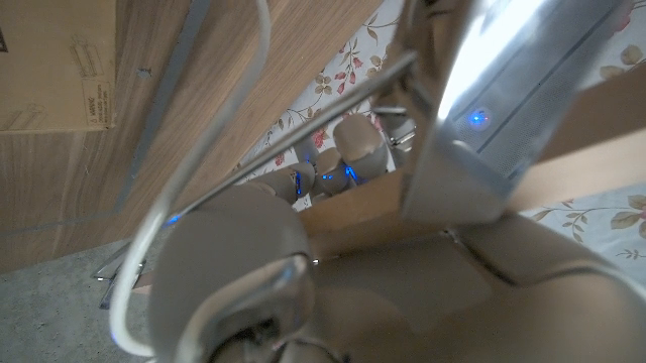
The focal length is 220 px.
How far back from the lens is pixel (x=203, y=171)? In inches, please.

Around 23.3 in.

Pixel (x=333, y=59) and pixel (x=67, y=309): which is further from the camera?

Pixel (x=67, y=309).

What depth does the camera see pixel (x=58, y=234) at? In inches, please.

Around 20.0 in.

distance camera pixel (x=355, y=17)
In inches, please.

Around 15.4 in.

does the camera sit more than 40 in from pixel (x=353, y=51)
Answer yes or no.

No.

